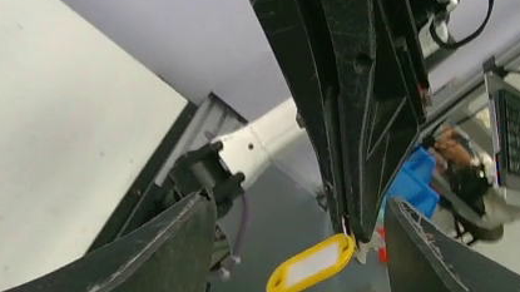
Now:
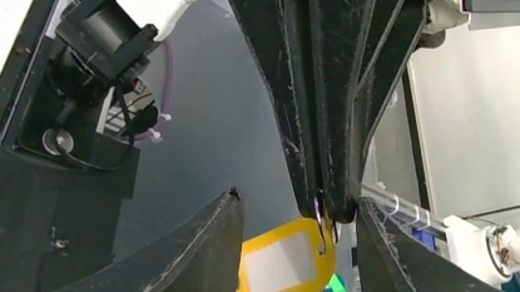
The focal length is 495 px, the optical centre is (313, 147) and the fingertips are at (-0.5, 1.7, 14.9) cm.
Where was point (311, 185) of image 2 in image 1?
[340, 210]
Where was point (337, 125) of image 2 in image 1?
[354, 167]
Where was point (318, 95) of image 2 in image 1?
[343, 152]
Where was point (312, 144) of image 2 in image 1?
[341, 183]
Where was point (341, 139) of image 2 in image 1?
[357, 175]
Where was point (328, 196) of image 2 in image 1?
[351, 216]
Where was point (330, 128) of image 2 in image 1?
[350, 170]
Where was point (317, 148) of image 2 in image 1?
[344, 185]
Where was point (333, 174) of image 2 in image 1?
[353, 199]
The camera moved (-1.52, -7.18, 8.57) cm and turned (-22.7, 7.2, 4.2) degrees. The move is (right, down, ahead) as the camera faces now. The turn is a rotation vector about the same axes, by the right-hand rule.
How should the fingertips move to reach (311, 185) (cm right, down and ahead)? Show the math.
In image 1: (340, 210)
Lens distortion: small
Corrected for the turn = (340, 210) rotated by (22.7, -7.2, -4.2) degrees = (274, 10)
Shift in y = 10 - 185 = -175 px
Pixels from centre = 10 - 147 = -137 px
Depth = (focal length * move down - pixels from centre * move ahead) / shift = (495 * (-7.18) - (-137) * 8.57) / (-175) = (-3554.1 - (-1174.09)) / (-175) = -2380.01 / (-175) = 13.6 cm
Right of the camera = (x - centre x) * depth / focal length = (311 - 313) * 13.6 / 495 = -0.1 cm
Down from the camera = (y - centre y) * depth / focal length = (185 - 147) * 13.6 / 495 = 1.0 cm
Offset = (right, down, depth) - fingertips = (-0.1, 1.0, 13.6) - (-0.5, 1.7, 14.9) = (0.4, -0.7, -1.3) cm
Would the fingertips close on that exact spot? maybe
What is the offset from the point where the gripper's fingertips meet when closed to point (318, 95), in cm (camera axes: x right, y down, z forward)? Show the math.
In image 1: (343, 152)
Lens distortion: small
Corrected for the turn = (343, 152) rotated by (22.7, -7.2, -4.2) degrees = (272, -54)
Shift in y = -54 - 95 = -149 px
Pixels from centre = -54 - 147 = -201 px
Depth = (focal length * move down - pixels from centre * move ahead) / shift = (495 * (-7.18) - (-201) * 8.57) / (-149) = (-3554.1 - (-1722.57)) / (-149) = -1831.53 / (-149) = 12.3 cm
Right of the camera = (x - centre x) * depth / focal length = (318 - 313) * 12.3 / 495 = 0.1 cm
Down from the camera = (y - centre y) * depth / focal length = (95 - 147) * 12.3 / 495 = -1.3 cm
Offset = (right, down, depth) - fingertips = (0.1, -1.3, 12.3) - (-0.5, 1.7, 14.9) = (0.6, -3.0, -2.6) cm
Would the fingertips close on that exact spot? no
